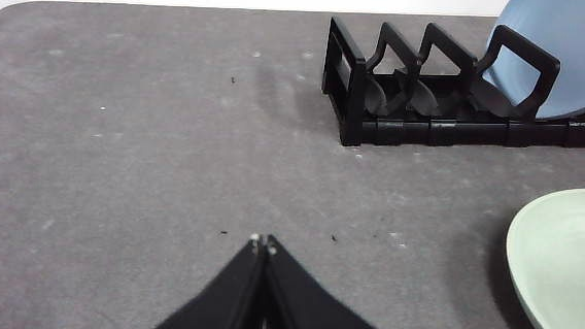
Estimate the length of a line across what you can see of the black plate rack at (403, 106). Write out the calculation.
Physical size ≈ 9.4 cm
Edge pixels: (453, 143), (454, 39)
Apparent size = √((454 - 453)² + (143 - 39)²) = 104 px
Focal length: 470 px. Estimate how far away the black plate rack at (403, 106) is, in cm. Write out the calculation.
Distance = focal length · physical size / apparent size = 470 · 9.4 / 104 = 42.5 cm
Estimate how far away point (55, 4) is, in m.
0.705
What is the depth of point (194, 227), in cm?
30.6
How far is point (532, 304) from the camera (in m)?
0.235
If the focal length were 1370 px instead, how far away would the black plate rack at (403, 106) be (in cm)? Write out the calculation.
Distance = focal length · physical size / apparent size = 1370 · 9.4 / 104 = 123.8 cm
